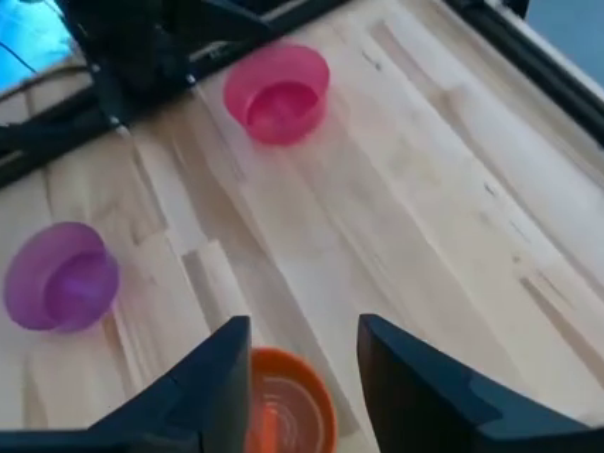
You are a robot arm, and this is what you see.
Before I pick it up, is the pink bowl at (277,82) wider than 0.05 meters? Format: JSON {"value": true}
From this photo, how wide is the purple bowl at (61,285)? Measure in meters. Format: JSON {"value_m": 0.123}
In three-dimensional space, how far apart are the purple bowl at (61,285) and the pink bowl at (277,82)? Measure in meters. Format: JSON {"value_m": 0.345}
